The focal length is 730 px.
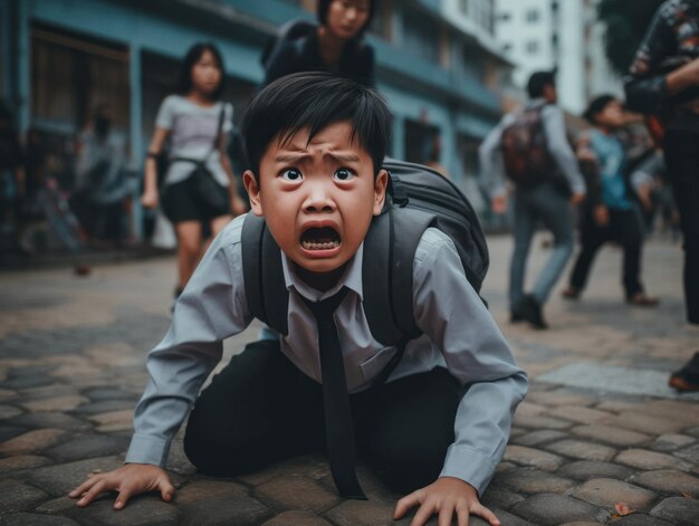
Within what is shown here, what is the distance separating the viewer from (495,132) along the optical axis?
5586 millimetres

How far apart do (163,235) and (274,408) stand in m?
5.56

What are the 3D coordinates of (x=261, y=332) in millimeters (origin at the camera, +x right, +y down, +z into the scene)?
(-339, 268, 2824)

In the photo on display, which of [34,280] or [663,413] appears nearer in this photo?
[663,413]

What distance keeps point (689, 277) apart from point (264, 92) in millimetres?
2136

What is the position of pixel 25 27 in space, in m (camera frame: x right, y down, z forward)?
(-4.88, -3.54, 10.98)

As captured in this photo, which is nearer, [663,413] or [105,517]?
[105,517]

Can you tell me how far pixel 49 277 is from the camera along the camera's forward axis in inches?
349

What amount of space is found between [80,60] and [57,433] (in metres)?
11.1

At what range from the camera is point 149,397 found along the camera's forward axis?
6.50 feet

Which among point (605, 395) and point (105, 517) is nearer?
point (105, 517)

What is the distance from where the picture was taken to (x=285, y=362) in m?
2.35

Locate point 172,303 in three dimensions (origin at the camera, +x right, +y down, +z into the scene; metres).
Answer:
(-1.43, 0.32, 5.90)

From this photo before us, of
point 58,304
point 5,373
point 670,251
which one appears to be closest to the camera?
point 5,373

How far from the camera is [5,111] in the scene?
29.8 ft

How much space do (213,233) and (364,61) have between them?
2043mm

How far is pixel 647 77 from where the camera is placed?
331 centimetres

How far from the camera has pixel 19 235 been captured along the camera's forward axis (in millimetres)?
10234

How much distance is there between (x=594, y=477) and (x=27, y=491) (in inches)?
63.9

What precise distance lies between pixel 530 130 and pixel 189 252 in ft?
8.46

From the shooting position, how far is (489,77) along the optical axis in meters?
33.8

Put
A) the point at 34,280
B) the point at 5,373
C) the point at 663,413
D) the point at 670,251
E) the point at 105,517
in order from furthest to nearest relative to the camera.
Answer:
1. the point at 670,251
2. the point at 34,280
3. the point at 5,373
4. the point at 663,413
5. the point at 105,517

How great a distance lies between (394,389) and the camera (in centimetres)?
221
